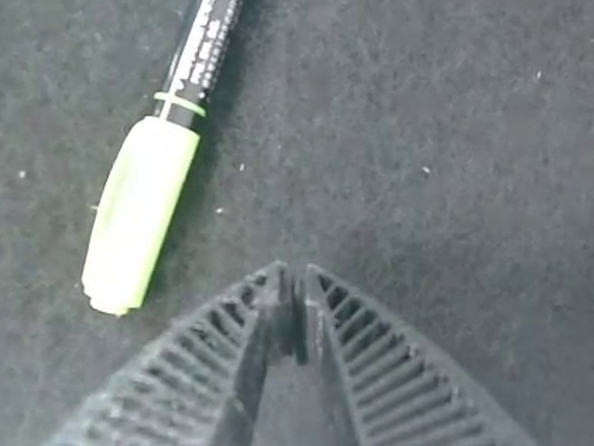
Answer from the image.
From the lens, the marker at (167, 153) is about 13.4 cm away.
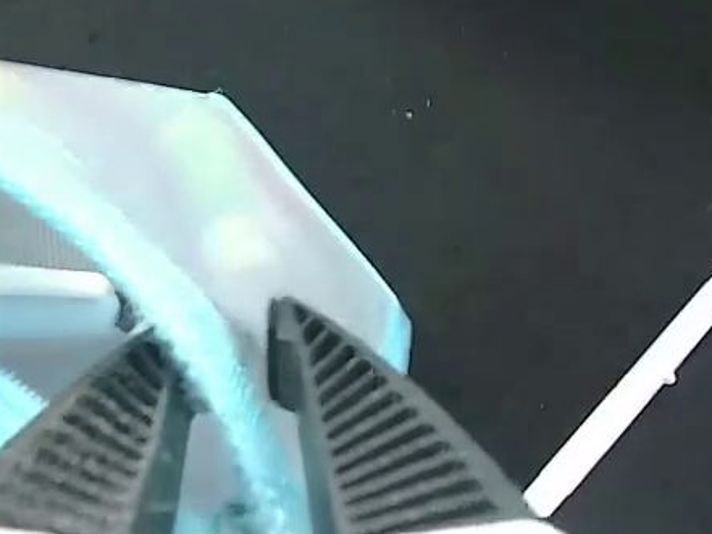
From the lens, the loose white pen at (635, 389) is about 34.6 cm away.
